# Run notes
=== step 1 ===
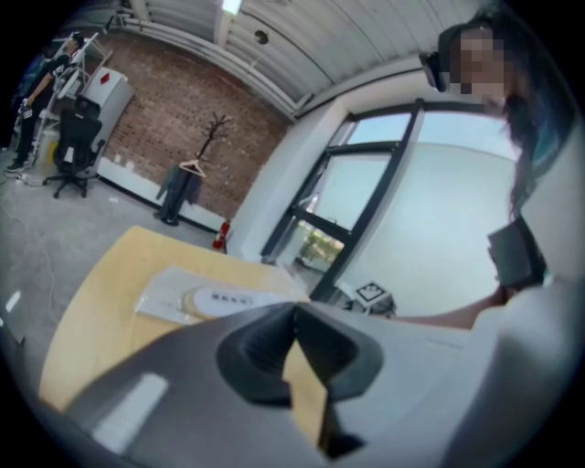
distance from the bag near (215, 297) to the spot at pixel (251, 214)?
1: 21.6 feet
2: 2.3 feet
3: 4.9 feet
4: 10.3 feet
3
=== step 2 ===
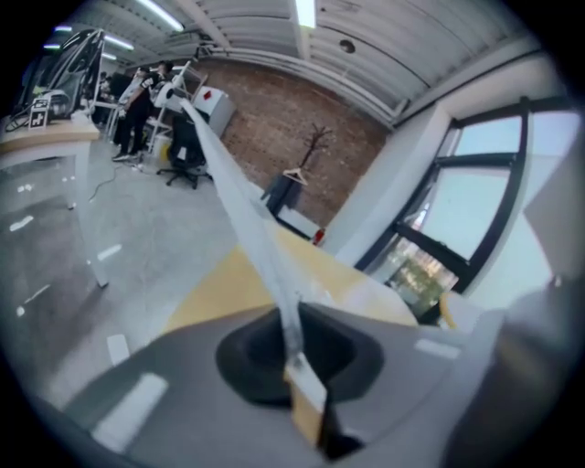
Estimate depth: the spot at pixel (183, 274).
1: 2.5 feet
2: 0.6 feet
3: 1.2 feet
1
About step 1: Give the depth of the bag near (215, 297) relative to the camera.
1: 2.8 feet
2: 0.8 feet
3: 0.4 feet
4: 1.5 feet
2
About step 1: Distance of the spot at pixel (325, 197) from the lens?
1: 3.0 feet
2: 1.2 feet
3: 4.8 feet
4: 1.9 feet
3
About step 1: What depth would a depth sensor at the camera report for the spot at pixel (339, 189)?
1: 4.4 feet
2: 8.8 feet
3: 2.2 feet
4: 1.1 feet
1
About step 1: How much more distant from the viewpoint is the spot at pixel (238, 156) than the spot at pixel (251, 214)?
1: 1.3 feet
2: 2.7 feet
1
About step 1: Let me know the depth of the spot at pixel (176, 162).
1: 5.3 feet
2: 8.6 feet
1
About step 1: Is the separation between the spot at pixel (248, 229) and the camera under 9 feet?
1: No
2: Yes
2
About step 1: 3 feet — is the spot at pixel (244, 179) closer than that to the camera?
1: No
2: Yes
1
